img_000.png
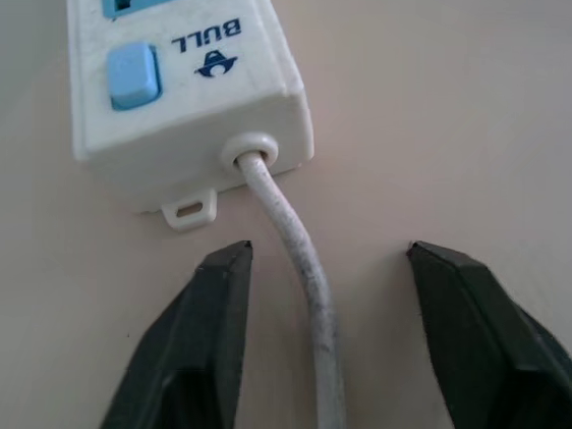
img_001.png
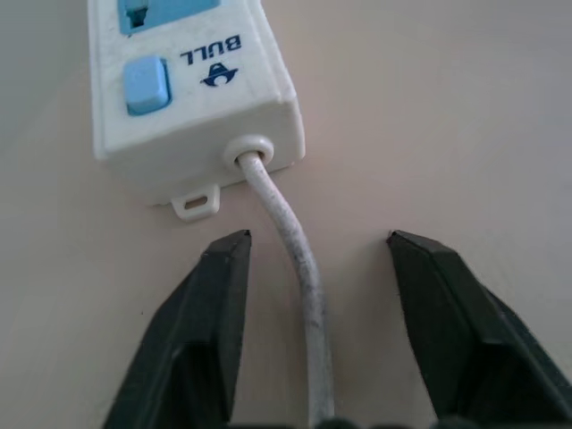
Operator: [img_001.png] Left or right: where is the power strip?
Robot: Left
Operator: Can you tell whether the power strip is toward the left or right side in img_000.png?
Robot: Left
